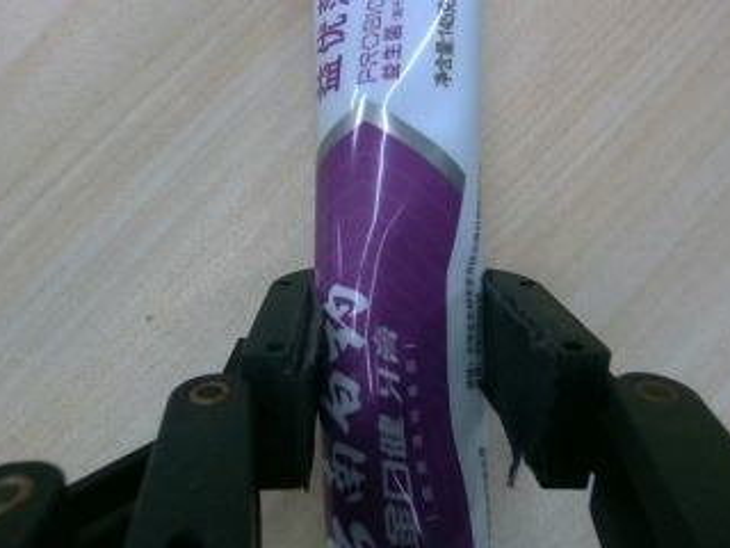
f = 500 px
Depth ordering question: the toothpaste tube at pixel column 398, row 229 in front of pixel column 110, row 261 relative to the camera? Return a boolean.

True

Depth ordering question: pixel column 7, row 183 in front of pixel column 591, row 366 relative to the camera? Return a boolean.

False

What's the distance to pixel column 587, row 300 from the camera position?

Around 11.4 centimeters

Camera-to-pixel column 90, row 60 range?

Around 11.8 centimeters

